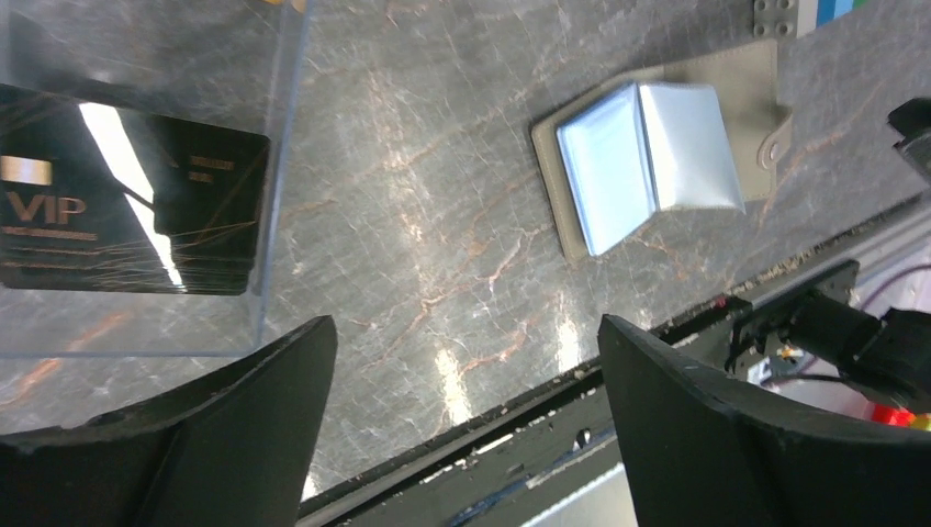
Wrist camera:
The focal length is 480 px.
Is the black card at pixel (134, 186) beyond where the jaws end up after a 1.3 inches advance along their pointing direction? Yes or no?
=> Yes
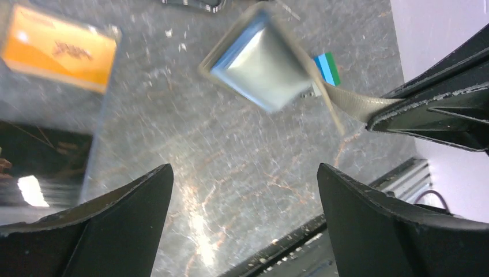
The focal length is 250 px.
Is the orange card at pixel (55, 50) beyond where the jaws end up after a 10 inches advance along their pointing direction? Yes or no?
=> No
